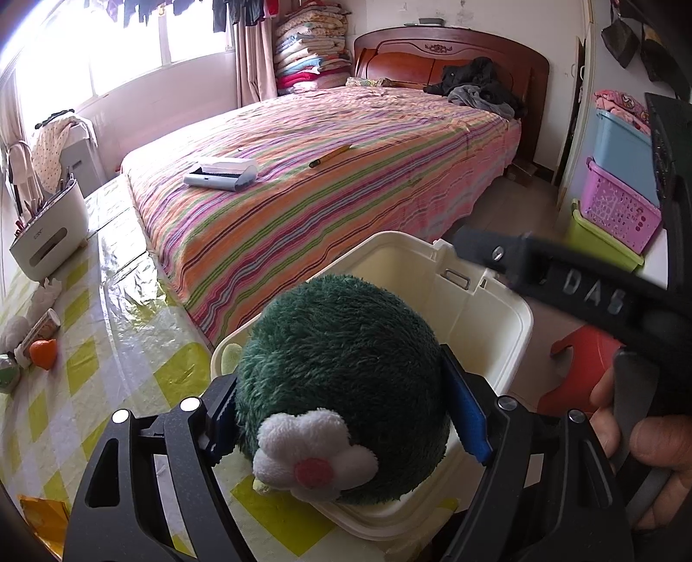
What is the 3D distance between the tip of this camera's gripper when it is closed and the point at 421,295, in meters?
0.167

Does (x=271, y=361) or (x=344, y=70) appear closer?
(x=271, y=361)

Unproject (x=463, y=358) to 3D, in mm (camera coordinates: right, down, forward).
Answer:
(128, 83, 269)

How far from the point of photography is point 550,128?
1204 millimetres

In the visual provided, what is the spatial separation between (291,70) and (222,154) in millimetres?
2369

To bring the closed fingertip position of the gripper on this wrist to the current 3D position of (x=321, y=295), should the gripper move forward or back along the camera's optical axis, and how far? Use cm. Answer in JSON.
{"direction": "back", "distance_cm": 4.3}

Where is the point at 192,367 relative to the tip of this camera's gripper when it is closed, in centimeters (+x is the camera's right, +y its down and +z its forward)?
(-11.6, 2.8, 3.7)

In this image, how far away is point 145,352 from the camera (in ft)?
0.573

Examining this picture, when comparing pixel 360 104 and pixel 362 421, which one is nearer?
pixel 362 421

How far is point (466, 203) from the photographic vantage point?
0.891m

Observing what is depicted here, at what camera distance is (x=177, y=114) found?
1.817 metres

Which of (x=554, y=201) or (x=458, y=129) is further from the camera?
(x=554, y=201)

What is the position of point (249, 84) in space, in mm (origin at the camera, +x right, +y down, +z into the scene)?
(-1020, -2048, 2043)

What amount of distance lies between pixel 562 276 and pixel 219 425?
11.3 centimetres

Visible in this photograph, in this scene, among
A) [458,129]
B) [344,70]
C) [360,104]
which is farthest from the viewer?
[344,70]

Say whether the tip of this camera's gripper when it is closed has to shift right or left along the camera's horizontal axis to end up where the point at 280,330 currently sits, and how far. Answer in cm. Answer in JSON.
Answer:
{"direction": "left", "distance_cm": 2.0}

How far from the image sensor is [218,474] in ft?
0.377

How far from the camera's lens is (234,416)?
7.5 centimetres

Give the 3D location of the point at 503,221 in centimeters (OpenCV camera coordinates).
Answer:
(75.8, -30.0, 111.9)

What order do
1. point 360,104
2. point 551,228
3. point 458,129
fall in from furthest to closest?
point 551,228 > point 360,104 > point 458,129

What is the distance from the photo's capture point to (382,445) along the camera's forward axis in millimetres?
65

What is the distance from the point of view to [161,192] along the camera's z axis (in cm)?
41.2

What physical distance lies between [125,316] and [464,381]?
0.296 m

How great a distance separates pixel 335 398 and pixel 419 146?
62.8cm

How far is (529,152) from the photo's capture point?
4.714 feet

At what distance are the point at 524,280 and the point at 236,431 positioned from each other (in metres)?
0.106

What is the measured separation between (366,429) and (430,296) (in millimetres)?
220
